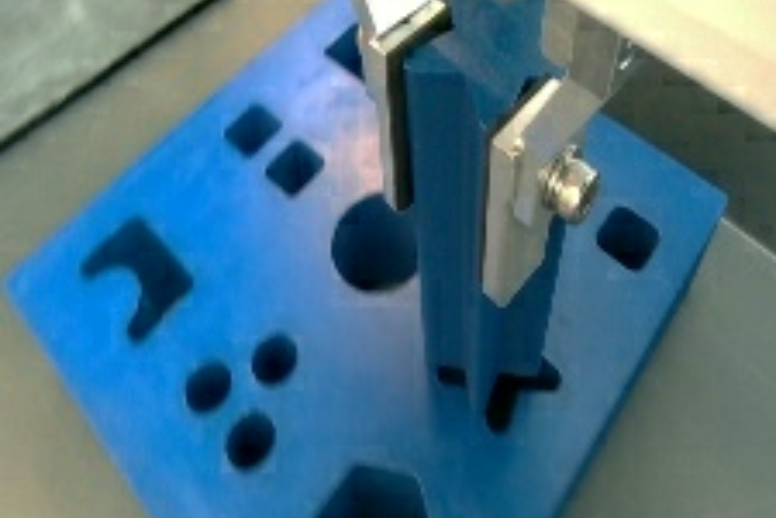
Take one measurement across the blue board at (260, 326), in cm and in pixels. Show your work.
Actual span ≈ 23.0 cm
Endpoints: (76, 220), (563, 502)
Apparent span = √((563 − 76)² + (502 − 220)²) = 563 px
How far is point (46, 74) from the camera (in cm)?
36.3
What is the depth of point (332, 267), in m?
0.23
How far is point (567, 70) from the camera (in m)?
0.11
